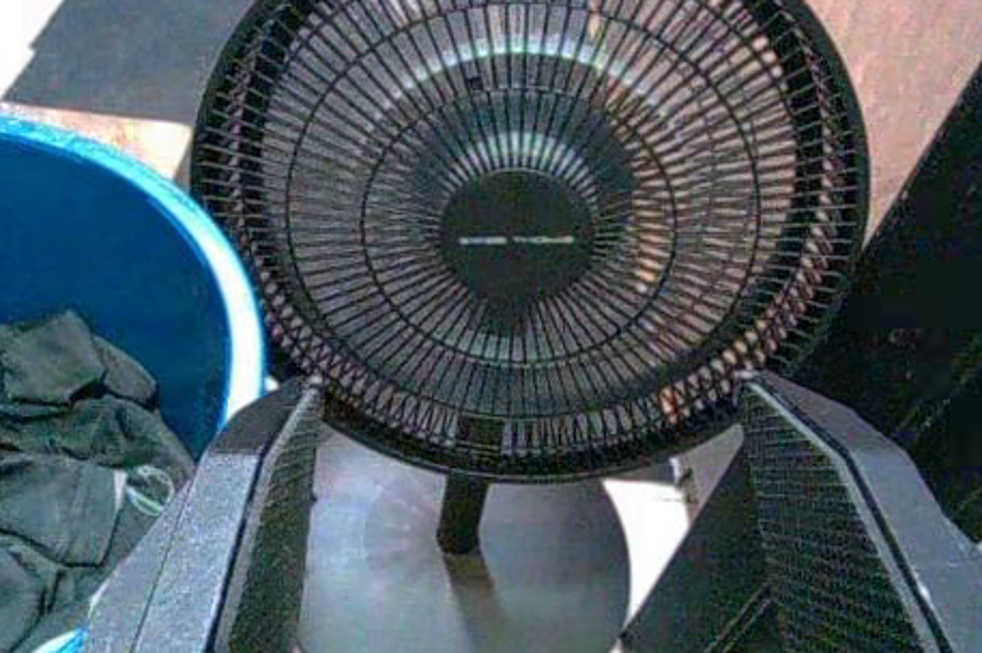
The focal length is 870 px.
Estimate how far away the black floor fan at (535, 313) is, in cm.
47.0
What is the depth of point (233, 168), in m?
0.441
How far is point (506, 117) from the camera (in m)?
0.427
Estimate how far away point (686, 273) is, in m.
0.461
